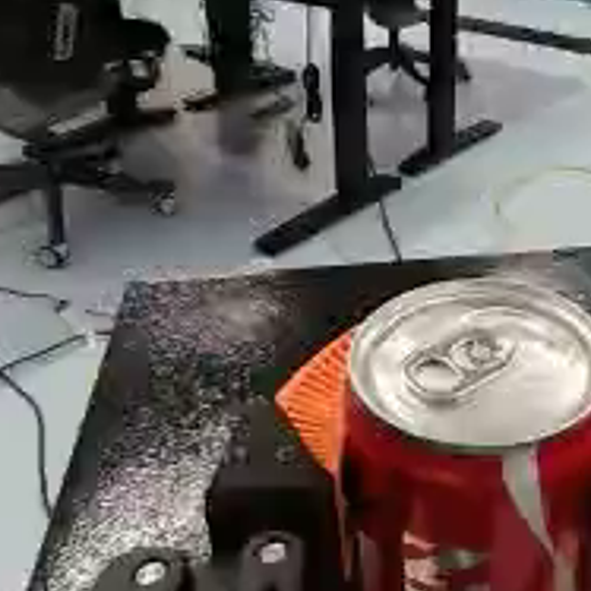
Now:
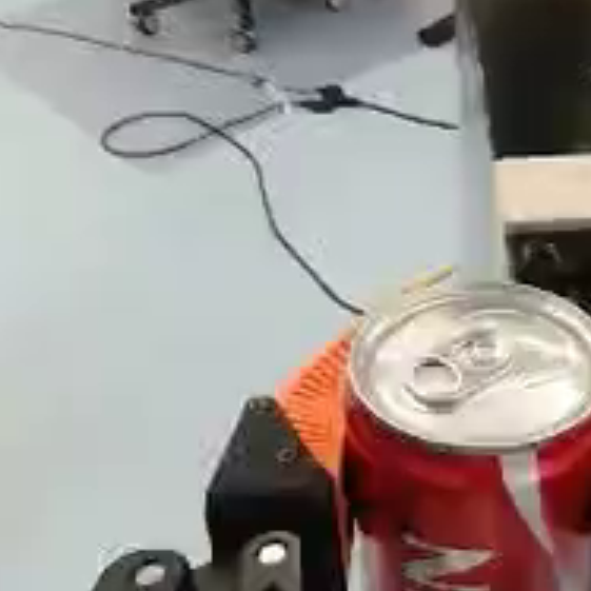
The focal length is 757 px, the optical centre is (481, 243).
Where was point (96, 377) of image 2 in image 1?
out of view
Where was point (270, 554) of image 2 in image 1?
on the gripper
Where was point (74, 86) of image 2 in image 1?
out of view
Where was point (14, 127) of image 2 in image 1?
out of view
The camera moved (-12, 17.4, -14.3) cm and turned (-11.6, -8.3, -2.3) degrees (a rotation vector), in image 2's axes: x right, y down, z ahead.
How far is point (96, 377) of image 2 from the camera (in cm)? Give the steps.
Match in image 1: out of view, so can't triangulate
Estimated depth ~ 125.3 cm
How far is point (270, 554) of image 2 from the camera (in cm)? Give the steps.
Match in image 1: it moves with the camera, so can't triangulate
Estimated depth ~ 12.4 cm
